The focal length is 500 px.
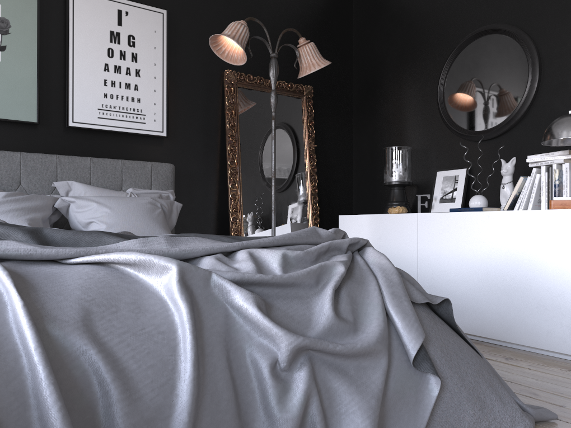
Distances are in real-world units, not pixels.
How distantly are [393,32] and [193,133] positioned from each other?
2.24 meters

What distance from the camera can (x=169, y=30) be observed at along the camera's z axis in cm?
423

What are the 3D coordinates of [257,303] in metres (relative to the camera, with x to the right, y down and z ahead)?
(-0.08, 0.26, 1.44)

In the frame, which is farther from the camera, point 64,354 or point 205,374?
point 205,374

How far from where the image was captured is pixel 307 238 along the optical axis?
6.81 ft

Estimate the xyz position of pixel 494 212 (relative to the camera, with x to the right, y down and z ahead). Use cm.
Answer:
(137, -1, 325)

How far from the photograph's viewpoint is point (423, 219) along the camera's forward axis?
373 centimetres

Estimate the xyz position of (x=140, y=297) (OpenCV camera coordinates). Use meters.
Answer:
(-0.40, 0.24, 1.39)

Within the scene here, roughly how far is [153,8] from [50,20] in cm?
81

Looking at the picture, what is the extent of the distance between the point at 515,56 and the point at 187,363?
362cm

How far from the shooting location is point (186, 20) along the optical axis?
14.2 ft

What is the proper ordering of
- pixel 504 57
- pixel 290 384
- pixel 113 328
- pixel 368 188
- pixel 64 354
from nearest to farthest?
pixel 64 354, pixel 113 328, pixel 290 384, pixel 504 57, pixel 368 188

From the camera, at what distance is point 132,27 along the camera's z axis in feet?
13.1

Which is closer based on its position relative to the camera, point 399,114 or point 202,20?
point 202,20

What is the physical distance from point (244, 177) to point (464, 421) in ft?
10.4

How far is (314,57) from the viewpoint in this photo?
415cm

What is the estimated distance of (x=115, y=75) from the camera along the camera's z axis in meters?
3.92

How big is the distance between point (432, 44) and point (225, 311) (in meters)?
3.87

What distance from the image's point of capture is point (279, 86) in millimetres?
4802

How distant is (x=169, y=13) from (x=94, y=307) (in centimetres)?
357

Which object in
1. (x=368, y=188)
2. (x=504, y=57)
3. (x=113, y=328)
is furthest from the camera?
(x=368, y=188)

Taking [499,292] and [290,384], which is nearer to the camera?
[290,384]

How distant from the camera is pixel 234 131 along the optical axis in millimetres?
4443
